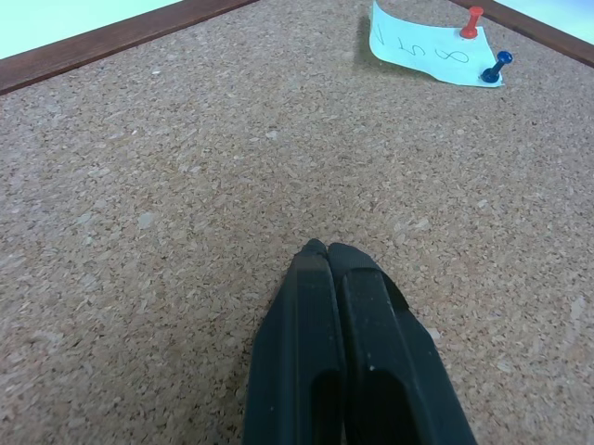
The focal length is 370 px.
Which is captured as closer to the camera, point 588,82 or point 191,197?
point 191,197

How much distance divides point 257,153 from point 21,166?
7.5 centimetres

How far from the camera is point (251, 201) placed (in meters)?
0.116

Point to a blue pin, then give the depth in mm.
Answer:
[498,62], 158 mm

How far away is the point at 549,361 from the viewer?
0.315 ft

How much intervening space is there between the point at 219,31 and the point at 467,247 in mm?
143

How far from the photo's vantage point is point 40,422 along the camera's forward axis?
0.254ft

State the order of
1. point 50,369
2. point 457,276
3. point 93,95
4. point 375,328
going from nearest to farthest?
1. point 375,328
2. point 50,369
3. point 457,276
4. point 93,95

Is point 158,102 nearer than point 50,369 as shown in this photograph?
No

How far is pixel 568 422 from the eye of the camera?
0.289 feet

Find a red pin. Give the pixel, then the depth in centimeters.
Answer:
(471, 19), 18.3 centimeters

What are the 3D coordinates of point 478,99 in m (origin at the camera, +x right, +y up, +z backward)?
(0.080, 0.055, -0.159)

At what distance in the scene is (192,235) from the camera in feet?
0.350

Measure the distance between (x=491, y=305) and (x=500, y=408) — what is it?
0.027m

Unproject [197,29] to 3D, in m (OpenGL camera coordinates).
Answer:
(-0.046, 0.091, -0.168)

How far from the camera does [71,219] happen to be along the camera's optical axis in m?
0.106

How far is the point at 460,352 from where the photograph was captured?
0.312ft

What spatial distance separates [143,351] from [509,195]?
0.126m

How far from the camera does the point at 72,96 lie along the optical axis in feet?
0.444
